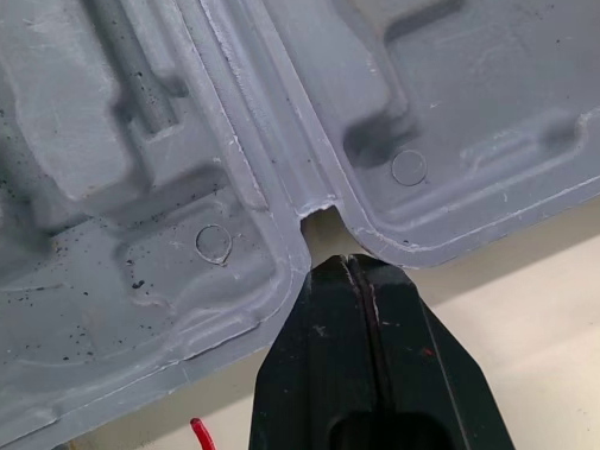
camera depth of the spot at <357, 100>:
9.7 centimetres
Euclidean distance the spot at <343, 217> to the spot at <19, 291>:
7.2 centimetres
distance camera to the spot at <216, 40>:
9.3 centimetres
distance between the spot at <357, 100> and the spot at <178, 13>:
4.0 centimetres
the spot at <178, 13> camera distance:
9.4 centimetres
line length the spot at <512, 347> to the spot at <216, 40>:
9.2 centimetres
